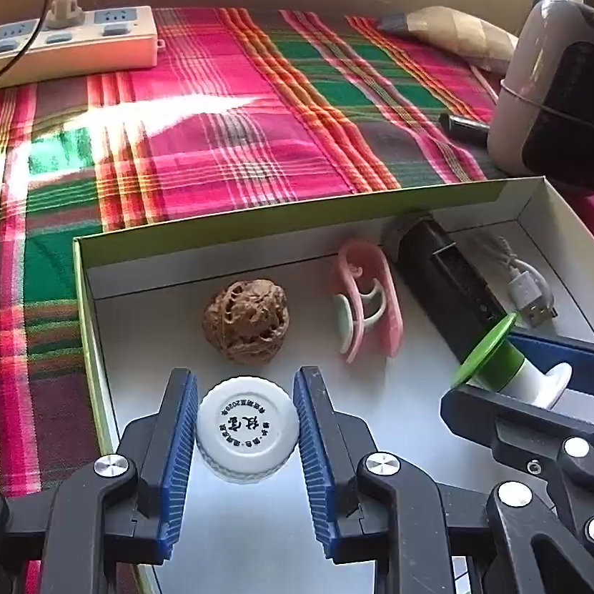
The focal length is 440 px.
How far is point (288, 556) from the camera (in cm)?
11.5
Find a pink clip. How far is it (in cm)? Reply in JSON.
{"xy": [364, 284], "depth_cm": 16.8}
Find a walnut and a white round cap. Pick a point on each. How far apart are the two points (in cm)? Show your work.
Walnut: at (244, 319), depth: about 13.7 cm
White round cap: at (249, 423), depth: about 10.7 cm
Difference in the image plane: about 2.3 cm
Depth difference = 13.7 - 10.7 = 3.0 cm
Straight-line distance = sqrt(difference in the image plane^2 + depth difference^2) = sqrt(2.3^2 + 3.0^2) = 3.8 cm
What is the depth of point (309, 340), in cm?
16.4
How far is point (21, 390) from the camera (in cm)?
13.9
